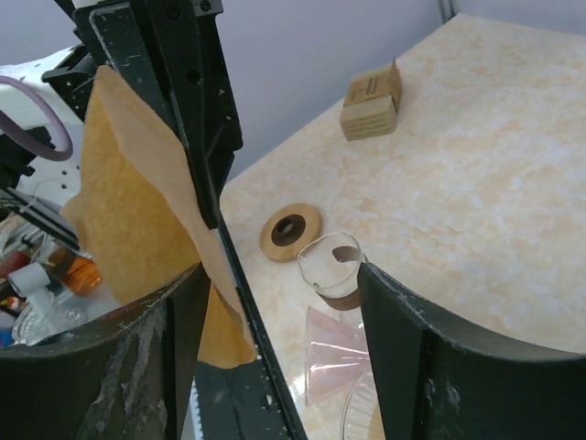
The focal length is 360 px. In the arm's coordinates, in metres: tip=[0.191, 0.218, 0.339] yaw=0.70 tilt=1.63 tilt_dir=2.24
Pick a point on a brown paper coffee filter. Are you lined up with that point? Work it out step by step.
Brown paper coffee filter: at (141, 226)
Spot straight below the gripper: below the picture
Offset right in the picture: about -0.034 m
Offset up in the picture: about 0.001 m
Picture right, in the arm's axes = (cos(yaw), sin(yaw)) = (cos(0.70), sin(0.70)) = (0.765, 0.644)
Picture up, in the arm's axes = (-sin(yaw), cos(yaw)) = (-0.644, 0.765)
Move = offset right * picture right + offset up * picture up = -0.034 * (0.765, 0.644) + 0.001 * (-0.644, 0.765) = (-0.027, -0.021) m
Goal = tip + move = (0.191, 0.218) + (-0.027, -0.021) = (0.164, 0.197) m
Length of the move = sqrt((-0.027)^2 + (-0.021)^2) = 0.034 m
Lined up (within 0.02 m)? 0.034 >= 0.02, so no
